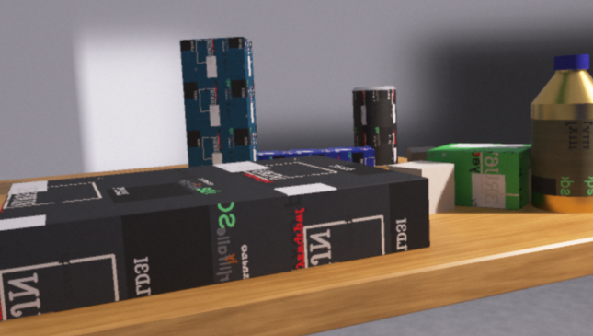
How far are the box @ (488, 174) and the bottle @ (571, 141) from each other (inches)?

3.1in

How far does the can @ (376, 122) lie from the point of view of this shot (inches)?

34.2in

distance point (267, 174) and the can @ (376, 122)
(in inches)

16.0in

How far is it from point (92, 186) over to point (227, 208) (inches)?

6.0in

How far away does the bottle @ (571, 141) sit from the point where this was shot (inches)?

20.7in

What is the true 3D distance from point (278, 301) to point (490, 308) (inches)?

92.7in

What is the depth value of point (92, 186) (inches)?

18.8in

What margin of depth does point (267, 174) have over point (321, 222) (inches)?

3.4in

